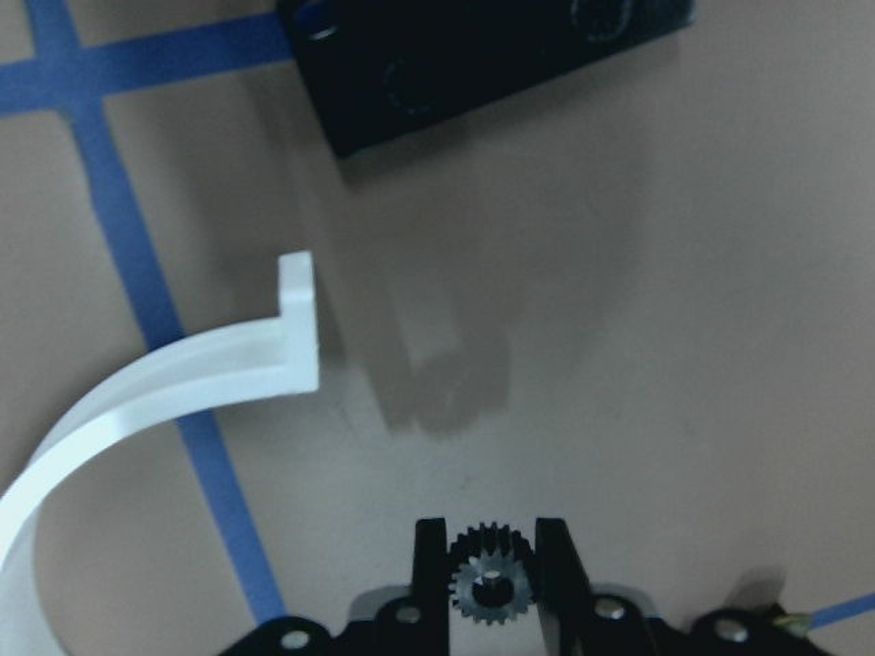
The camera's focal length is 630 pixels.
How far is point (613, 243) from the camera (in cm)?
17.1
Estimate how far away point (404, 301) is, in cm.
16.7
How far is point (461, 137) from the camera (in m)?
0.154
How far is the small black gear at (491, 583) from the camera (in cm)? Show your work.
Real size ≈ 2.1 cm
Opposite edges: (491, 525), (491, 622)
Size in pixels = 622 − 525 = 97 px
Distance from the camera = focal length × real size ÷ size in pixels = 630 × 2.1 ÷ 97 = 13.6 cm
